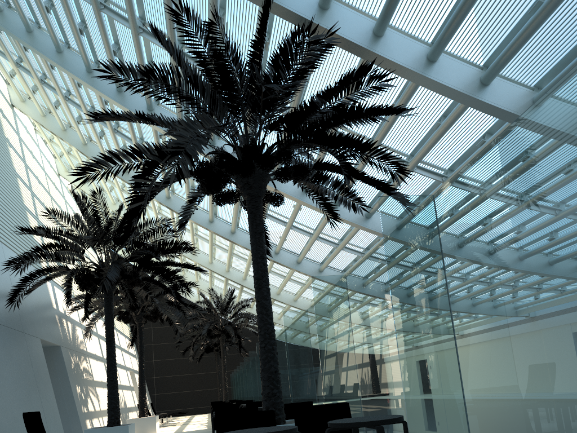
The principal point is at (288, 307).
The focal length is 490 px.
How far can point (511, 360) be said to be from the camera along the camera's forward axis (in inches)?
132

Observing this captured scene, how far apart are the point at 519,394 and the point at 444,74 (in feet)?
21.1

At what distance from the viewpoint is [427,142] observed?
995 cm

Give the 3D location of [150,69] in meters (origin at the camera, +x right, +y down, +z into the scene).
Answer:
(-1.64, -2.82, 5.81)

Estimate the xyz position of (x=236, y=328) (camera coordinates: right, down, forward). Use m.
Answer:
(-2.73, 1.08, 26.01)

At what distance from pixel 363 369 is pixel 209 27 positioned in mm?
4880

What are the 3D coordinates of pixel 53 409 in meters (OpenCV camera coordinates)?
(-6.34, 2.74, 13.24)

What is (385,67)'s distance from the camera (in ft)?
26.3

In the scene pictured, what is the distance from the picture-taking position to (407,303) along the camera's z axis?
160 inches

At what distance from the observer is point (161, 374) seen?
119 feet

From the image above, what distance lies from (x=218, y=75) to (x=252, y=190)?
67.6 inches

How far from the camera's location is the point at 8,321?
1187 centimetres

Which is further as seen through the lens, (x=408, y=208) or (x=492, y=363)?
(x=408, y=208)

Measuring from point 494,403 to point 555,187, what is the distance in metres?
1.58

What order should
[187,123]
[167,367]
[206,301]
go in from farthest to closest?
[167,367] → [206,301] → [187,123]

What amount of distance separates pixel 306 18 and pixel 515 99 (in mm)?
3633

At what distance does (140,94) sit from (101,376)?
39.2 feet

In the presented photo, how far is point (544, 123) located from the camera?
2884 mm

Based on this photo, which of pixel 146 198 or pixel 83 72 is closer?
pixel 146 198

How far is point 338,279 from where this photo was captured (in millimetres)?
7022

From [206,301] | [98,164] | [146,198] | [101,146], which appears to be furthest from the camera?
[206,301]

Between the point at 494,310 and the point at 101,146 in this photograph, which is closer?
the point at 494,310

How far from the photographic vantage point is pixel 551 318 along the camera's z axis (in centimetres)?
294
